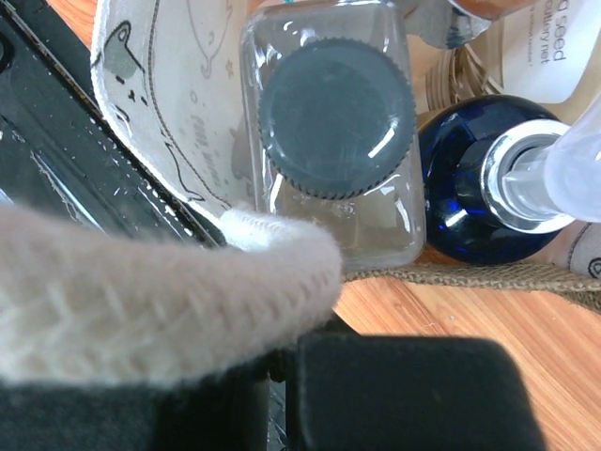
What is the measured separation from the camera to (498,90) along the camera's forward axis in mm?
218

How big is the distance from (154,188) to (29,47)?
15.5 centimetres

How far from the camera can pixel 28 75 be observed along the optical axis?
0.984 feet

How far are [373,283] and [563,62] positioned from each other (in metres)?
0.180

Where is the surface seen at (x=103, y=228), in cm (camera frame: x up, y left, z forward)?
(-0.5, 16.8, 31.4)

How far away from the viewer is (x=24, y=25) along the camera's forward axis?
296mm

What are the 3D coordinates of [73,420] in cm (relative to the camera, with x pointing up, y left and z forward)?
(-1.6, 1.8, 2.9)

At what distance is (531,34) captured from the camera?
0.689 ft

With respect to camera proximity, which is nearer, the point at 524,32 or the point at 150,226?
the point at 524,32

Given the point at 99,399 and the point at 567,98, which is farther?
the point at 567,98

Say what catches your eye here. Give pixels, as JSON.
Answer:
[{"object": "cream rope handle", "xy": [141, 283]}, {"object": "dark blue bottle", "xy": [474, 183]}, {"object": "dark cap", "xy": [333, 103]}]

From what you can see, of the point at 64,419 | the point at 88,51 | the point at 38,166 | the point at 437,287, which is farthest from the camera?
the point at 38,166

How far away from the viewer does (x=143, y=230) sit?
1.011 feet

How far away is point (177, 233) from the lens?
0.302 meters

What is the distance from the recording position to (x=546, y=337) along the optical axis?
254mm

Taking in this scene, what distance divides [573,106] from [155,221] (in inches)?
11.94

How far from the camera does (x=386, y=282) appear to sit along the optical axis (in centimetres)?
27.1
